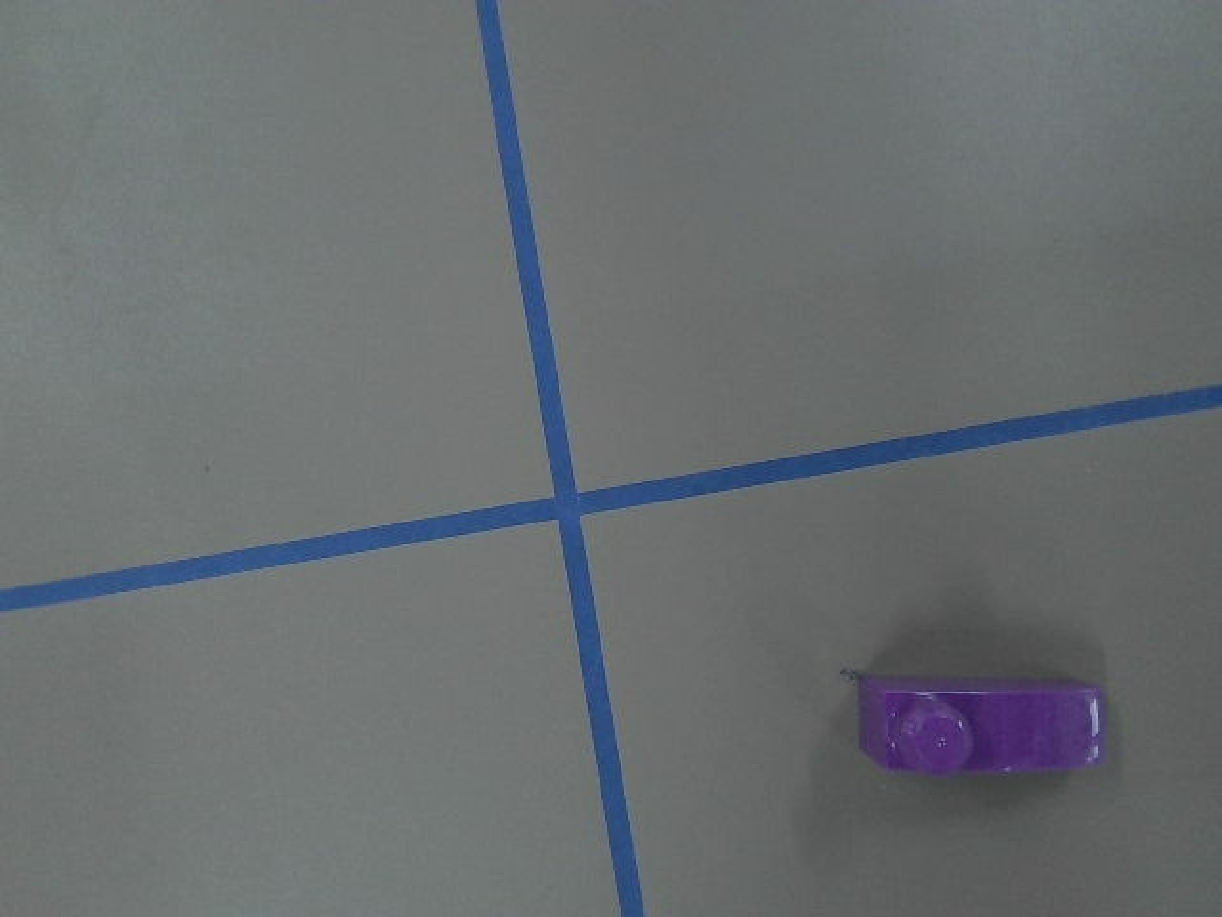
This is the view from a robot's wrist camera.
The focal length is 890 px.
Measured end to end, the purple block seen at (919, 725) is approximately 9.2 cm.
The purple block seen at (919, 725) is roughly 3.5 cm across.
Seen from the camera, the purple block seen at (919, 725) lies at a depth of 32.5 cm.
